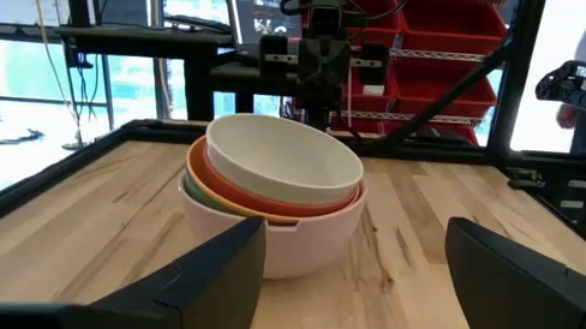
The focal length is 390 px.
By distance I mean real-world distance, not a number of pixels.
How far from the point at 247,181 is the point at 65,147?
359.2 cm

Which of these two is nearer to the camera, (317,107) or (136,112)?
(317,107)

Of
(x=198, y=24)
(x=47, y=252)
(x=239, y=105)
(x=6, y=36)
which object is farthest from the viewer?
(x=6, y=36)

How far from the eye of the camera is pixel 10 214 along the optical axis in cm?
48.8

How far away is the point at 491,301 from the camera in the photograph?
79mm

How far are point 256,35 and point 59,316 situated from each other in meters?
1.291

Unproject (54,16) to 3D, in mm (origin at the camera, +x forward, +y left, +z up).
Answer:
(3141, 1848, 1154)

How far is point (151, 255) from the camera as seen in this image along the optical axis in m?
0.420

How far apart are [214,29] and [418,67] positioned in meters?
1.288

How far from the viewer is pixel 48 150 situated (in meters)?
3.240

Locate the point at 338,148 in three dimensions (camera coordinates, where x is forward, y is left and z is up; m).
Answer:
(0.405, -0.048, 0.017)

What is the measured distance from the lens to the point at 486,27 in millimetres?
2036

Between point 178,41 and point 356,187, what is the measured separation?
0.889m

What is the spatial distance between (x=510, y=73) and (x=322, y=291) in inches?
22.94

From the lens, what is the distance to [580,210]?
2.321 feet

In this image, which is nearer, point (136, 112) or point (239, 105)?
point (239, 105)

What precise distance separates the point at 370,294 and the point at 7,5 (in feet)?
12.614

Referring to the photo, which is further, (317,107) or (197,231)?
(317,107)

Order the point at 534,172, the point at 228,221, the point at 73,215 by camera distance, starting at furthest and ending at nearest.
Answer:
the point at 534,172 → the point at 73,215 → the point at 228,221

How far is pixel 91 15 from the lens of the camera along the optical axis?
1190mm

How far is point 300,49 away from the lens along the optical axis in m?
0.545

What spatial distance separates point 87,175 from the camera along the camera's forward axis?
2.021ft

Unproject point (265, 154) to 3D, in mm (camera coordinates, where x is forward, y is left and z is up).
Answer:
(410, 27, 11)
